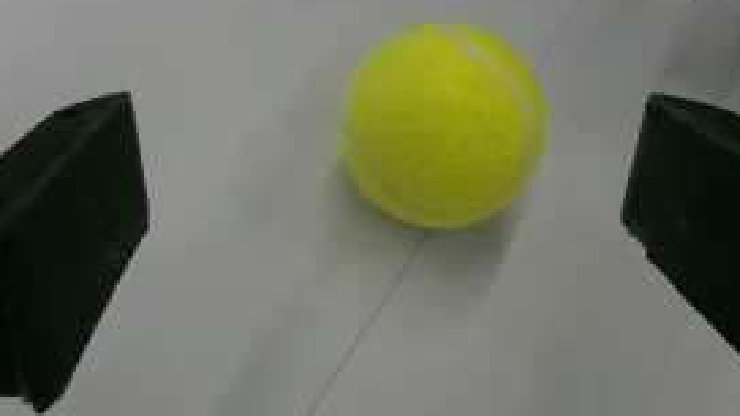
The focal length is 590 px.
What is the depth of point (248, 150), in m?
0.22
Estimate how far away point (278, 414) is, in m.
0.17
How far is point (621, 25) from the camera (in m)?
0.30
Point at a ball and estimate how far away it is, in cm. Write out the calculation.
Pixel: (444, 123)
Edge pixels: (341, 127), (545, 127)
Apparent span = 545 − 341 = 204 px
Physical span ≈ 6.2 cm
Distance from the camera = focal length × physical span / apparent span = 590 × 6.2 / 204 = 17.9 cm
